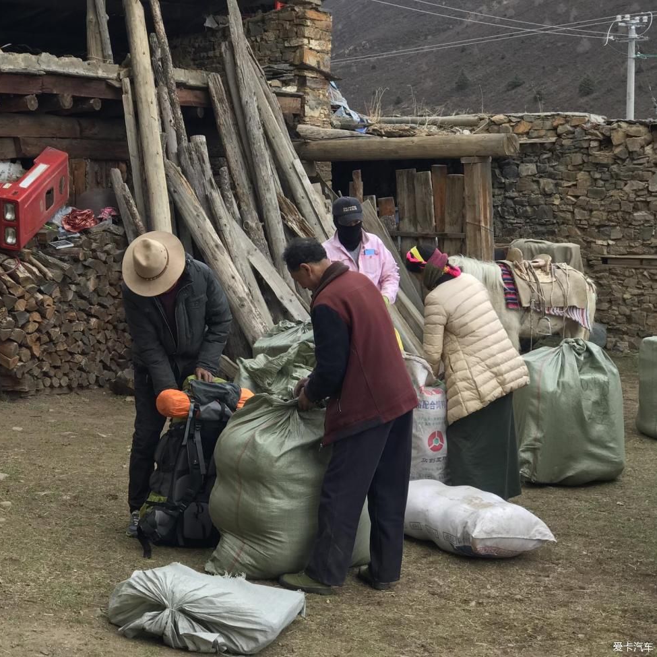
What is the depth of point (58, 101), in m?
10.375
